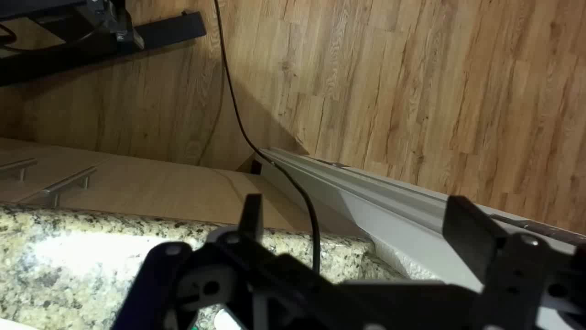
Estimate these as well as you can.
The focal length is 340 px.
**How far is the spot at x=141, y=23 from where the picture was taken?**
about 1.09 m

**Would the spot at x=539, y=15 be more than 0.9 m from the camera in this shot? Answer yes or no.**
yes

**Depth reading at the spot at x=556, y=162?**
about 1.63 m

**Of the spot at x=550, y=266 and the spot at x=532, y=184, which sits deeper in the scene?**
the spot at x=532, y=184

**dist the spot at x=566, y=175 to the spot at x=539, y=15?**
about 0.77 m

**Compute the norm of the vector from the spot at x=556, y=162 to the spot at x=227, y=235.**
about 1.99 m

